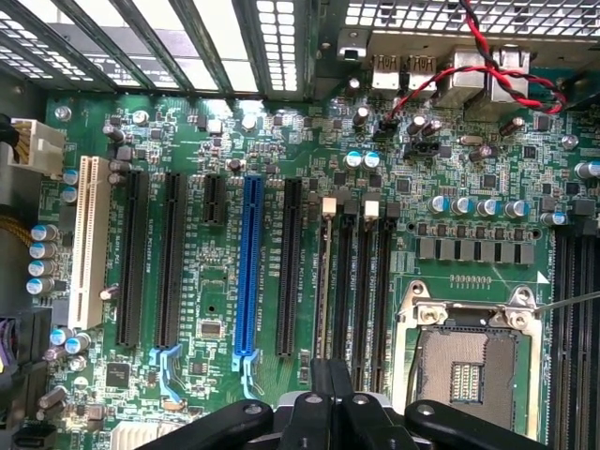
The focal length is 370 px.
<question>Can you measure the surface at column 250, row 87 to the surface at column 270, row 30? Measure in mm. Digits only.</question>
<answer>57</answer>
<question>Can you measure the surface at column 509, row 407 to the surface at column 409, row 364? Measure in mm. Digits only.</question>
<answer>57</answer>
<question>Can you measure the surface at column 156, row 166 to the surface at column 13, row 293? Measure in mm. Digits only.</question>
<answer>98</answer>
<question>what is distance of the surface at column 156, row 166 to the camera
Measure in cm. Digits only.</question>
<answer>19.7</answer>
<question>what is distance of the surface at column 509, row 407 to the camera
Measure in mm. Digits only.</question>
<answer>190</answer>
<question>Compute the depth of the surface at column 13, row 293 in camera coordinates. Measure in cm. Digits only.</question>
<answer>18.8</answer>
